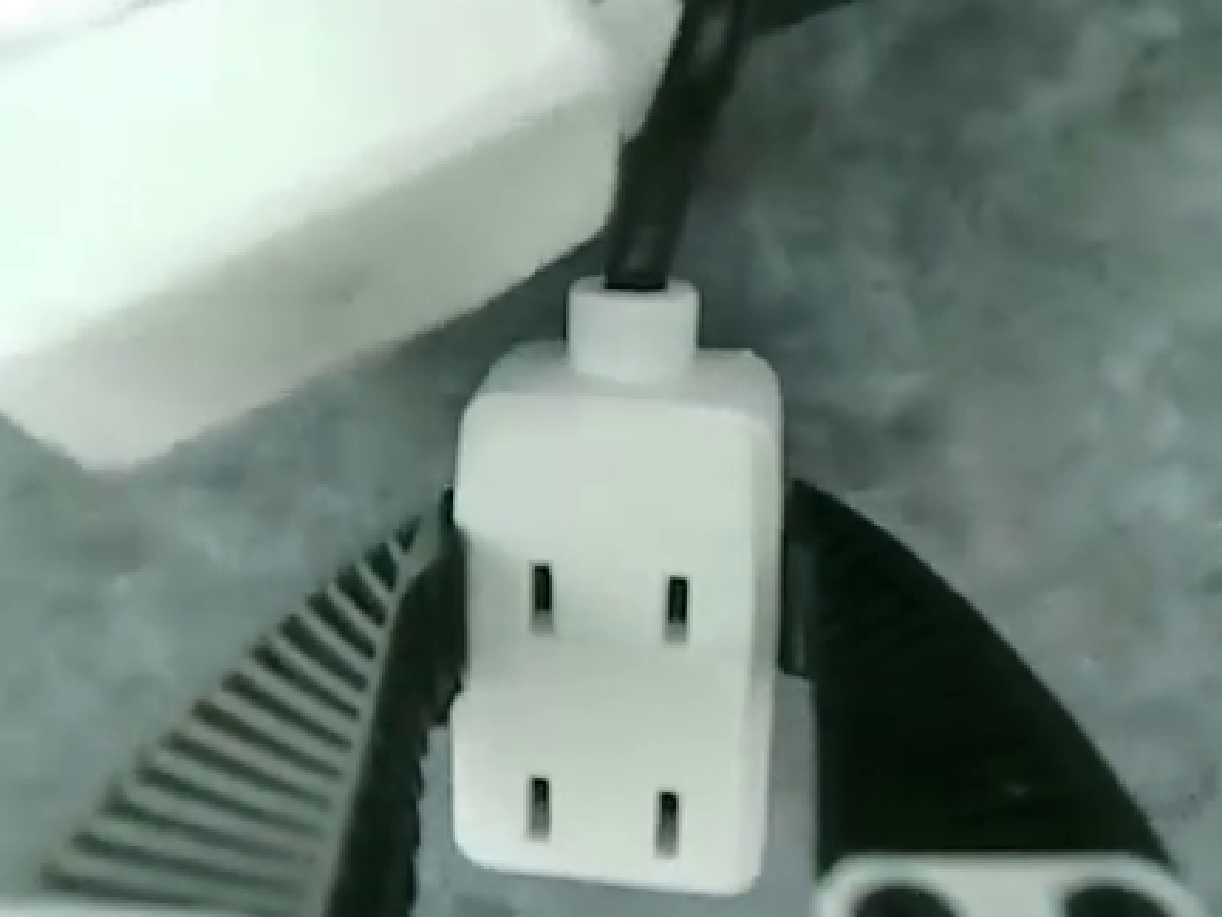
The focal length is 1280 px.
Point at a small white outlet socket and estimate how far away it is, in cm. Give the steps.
Location: (620, 686)
Endpoints: (606, 880), (627, 292)
Size in the image = √((627 − 606)² + (880 − 292)²) = 588 px
True size ≈ 5.6 cm
Depth = focal length × true size / size in the image = 1280 × 5.6 / 588 = 12.2 cm
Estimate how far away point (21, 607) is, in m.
0.140
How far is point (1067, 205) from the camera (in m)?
0.135
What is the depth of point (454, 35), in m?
0.082
